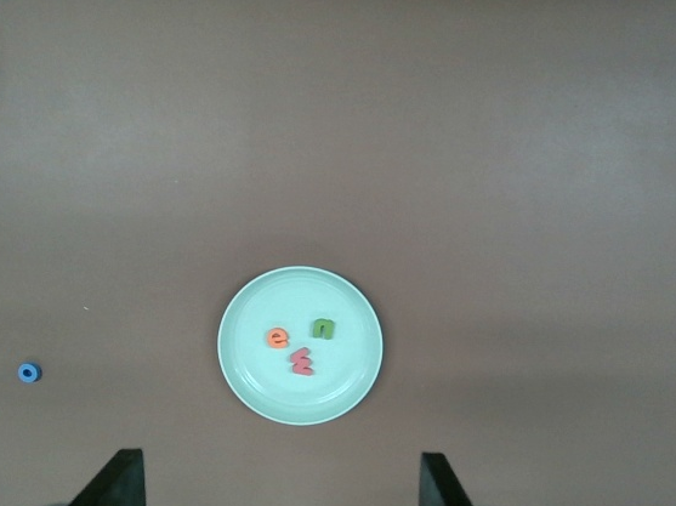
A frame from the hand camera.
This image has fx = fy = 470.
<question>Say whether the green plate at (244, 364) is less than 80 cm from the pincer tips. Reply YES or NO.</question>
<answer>YES</answer>
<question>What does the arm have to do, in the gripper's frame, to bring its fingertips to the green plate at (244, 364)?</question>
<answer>left 7.6 cm; down 7.9 cm; forward 41.5 cm</answer>
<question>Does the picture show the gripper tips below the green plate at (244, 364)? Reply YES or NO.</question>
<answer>YES</answer>
